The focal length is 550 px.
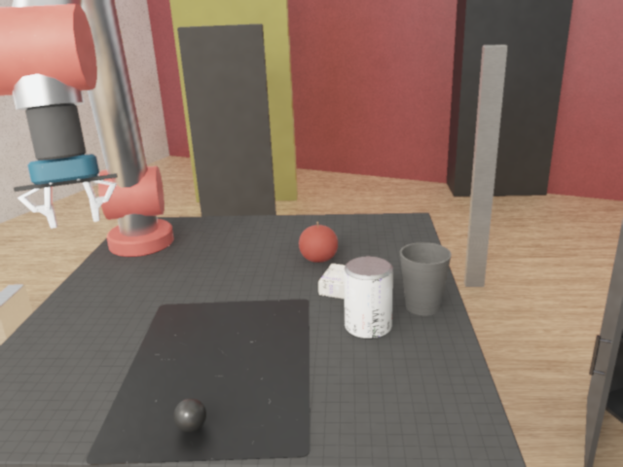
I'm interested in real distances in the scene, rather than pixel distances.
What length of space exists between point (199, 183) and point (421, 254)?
1.765 m

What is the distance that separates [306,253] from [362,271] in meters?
0.270

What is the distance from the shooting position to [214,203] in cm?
256.4

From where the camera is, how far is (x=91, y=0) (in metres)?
0.926

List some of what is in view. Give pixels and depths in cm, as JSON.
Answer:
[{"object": "ball", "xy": [190, 414], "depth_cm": 66.1}, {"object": "can", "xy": [368, 297], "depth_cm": 81.6}, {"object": "cup", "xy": [424, 276], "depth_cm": 86.6}]

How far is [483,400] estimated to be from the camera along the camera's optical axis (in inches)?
28.07

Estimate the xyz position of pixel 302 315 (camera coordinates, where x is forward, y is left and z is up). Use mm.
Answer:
(918, 15, -138)

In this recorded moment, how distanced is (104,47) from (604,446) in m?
1.708

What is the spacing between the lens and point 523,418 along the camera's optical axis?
1.755 metres

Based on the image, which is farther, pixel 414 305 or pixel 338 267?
pixel 338 267

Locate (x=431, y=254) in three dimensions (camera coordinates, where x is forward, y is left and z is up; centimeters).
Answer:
(92.7, -20.3, -3.5)

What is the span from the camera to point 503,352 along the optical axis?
2.078 meters

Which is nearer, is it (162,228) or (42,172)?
(42,172)

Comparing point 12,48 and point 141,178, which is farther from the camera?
point 141,178

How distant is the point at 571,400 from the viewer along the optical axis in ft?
5.984

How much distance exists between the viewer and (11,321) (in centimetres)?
217.6

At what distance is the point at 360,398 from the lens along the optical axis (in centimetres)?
72.6

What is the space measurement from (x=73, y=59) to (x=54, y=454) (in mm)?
475
